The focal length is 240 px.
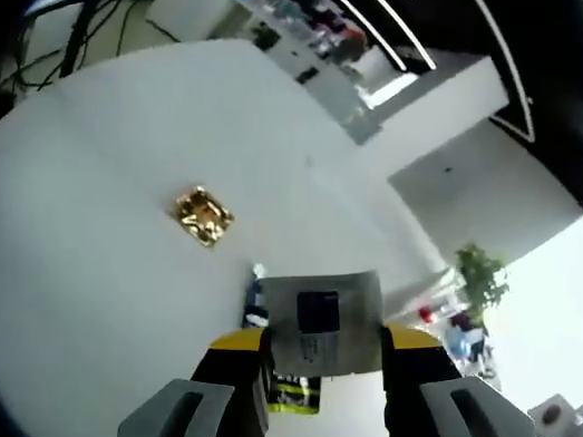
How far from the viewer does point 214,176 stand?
0.978 feet

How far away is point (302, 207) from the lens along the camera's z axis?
41.0 centimetres

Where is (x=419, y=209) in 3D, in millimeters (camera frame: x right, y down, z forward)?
(1687, -139, 2804)

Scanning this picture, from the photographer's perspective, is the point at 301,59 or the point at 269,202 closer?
the point at 269,202

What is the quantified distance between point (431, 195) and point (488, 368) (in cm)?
237.4

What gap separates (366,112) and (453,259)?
2.051m

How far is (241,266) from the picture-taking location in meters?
0.257

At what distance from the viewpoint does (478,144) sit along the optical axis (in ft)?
7.931

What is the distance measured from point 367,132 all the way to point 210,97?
95.2cm

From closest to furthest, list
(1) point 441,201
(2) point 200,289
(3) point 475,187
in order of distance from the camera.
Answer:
(2) point 200,289, (3) point 475,187, (1) point 441,201

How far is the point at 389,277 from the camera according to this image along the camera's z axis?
1.763 ft

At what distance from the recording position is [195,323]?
7.27 inches

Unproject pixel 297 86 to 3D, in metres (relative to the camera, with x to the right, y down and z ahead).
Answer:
(0.010, -0.542, 0.864)

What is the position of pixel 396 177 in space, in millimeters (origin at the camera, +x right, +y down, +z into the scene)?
(1569, -630, 3290)

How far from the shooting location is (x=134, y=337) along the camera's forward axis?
139 mm

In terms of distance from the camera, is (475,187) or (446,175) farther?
(446,175)

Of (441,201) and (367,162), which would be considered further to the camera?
(441,201)

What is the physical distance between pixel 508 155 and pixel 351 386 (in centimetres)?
339.3

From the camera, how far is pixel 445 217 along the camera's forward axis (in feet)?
8.085

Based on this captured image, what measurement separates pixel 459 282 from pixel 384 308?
93 millimetres

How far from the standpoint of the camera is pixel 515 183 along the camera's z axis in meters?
1.836

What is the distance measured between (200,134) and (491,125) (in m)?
3.879

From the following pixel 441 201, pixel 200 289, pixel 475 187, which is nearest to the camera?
pixel 200 289
